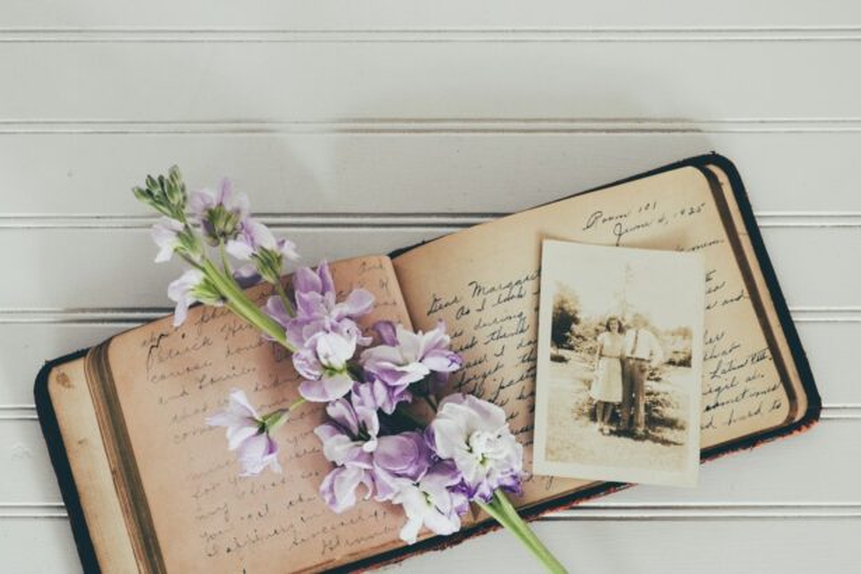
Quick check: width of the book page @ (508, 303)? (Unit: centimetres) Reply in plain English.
Probably around 14.1cm.
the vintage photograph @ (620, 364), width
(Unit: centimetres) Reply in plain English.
6.2cm wide.
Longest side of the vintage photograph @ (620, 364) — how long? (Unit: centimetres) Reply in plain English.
8.9cm end to end.
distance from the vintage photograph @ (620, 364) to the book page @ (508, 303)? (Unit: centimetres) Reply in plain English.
The distance is about 5.0cm.
